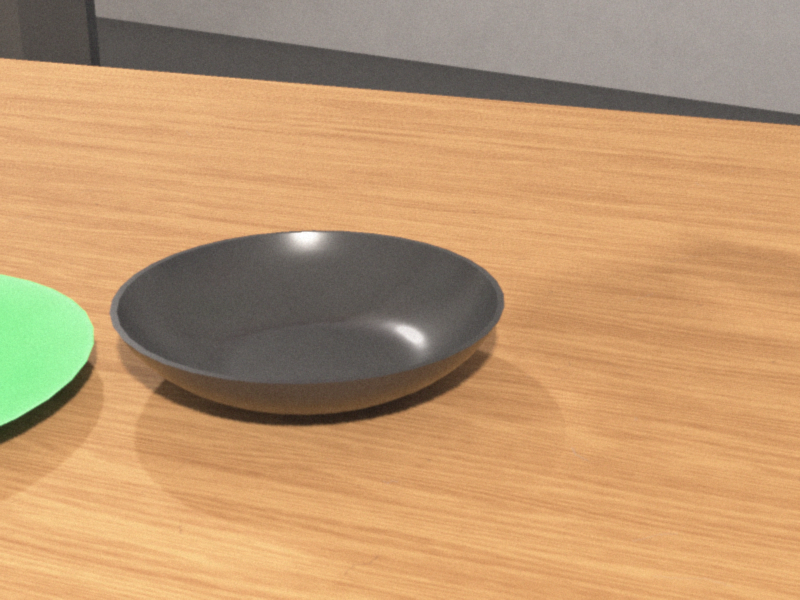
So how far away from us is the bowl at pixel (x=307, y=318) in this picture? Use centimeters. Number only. 61.3
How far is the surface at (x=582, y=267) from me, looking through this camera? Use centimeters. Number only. 68.7
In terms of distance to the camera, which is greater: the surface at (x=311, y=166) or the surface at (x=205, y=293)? surface at (x=311, y=166)
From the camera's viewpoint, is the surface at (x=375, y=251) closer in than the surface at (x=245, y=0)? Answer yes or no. yes
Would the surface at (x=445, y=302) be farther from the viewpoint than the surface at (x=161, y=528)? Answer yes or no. yes
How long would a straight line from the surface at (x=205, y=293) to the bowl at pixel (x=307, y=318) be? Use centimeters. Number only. 5.0
